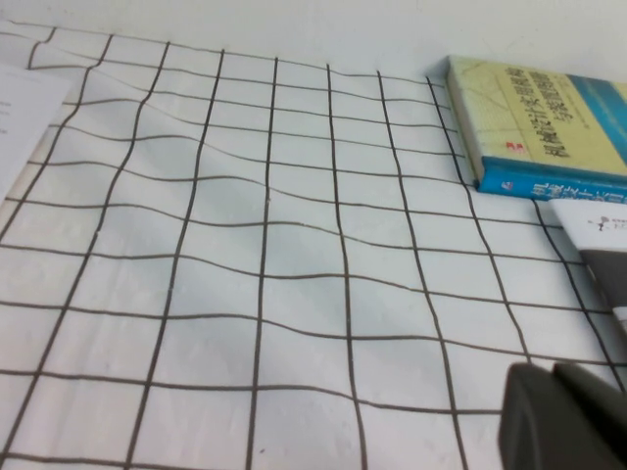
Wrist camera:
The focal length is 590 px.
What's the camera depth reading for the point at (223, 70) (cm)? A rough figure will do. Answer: 51 centimetres
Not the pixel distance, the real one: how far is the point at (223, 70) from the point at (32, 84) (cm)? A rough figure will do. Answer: 15 centimetres
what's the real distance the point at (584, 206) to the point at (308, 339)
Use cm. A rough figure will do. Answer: 24 centimetres
